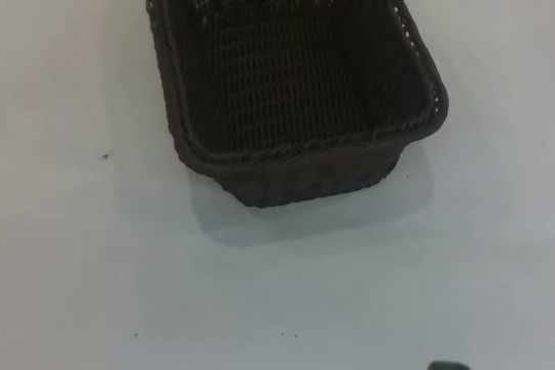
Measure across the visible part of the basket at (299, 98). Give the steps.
Physical span ≈ 19.8 cm
Edge pixels: (167, 103), (447, 103)
Apparent span = 447 - 167 = 280 px
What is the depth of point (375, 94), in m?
0.529
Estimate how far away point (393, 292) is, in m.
0.479
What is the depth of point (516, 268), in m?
0.491
